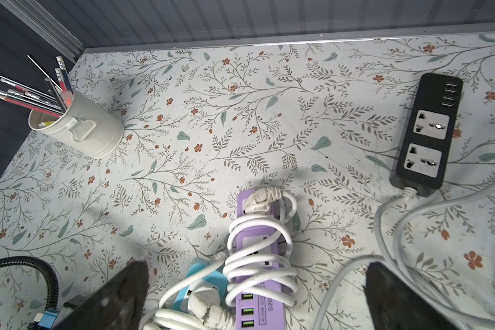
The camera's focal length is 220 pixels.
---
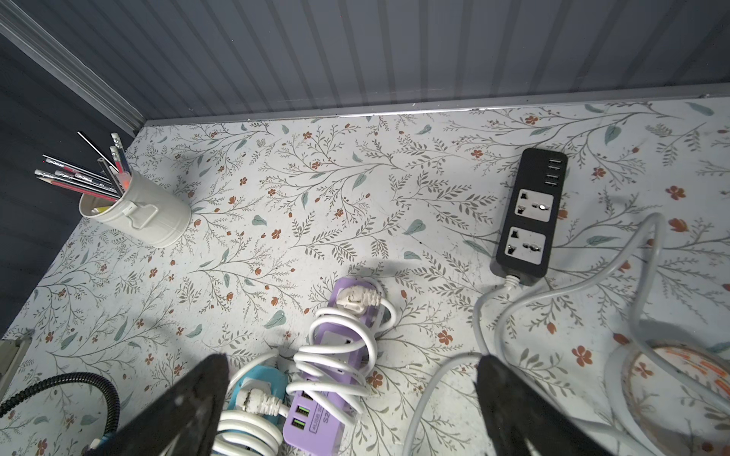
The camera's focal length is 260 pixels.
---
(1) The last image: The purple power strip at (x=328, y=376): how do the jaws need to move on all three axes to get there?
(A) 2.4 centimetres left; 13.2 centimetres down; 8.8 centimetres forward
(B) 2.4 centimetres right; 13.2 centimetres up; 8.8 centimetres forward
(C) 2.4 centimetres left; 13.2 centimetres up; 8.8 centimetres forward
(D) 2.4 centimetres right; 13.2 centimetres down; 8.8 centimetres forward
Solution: A
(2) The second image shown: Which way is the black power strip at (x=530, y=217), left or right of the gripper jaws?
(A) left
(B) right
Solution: B
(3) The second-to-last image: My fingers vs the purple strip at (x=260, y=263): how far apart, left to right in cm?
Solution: 0.1 centimetres right
